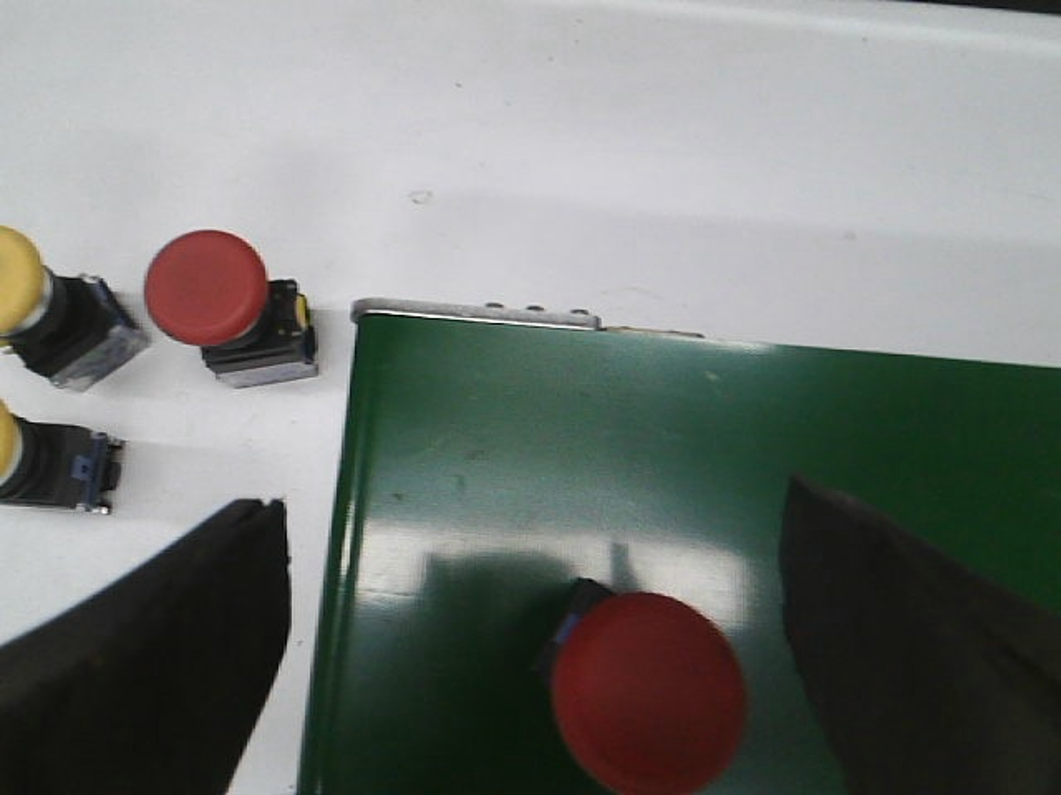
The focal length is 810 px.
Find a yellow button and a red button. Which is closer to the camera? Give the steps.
Yellow button: pixel (24, 272), depth ≈ 25.7 cm
Red button: pixel (647, 674), depth ≈ 16.3 cm
Depths: 16.3 < 25.7
Closer: red button
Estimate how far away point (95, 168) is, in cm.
34.7
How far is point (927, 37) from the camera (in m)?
0.367
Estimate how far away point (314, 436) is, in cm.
31.8
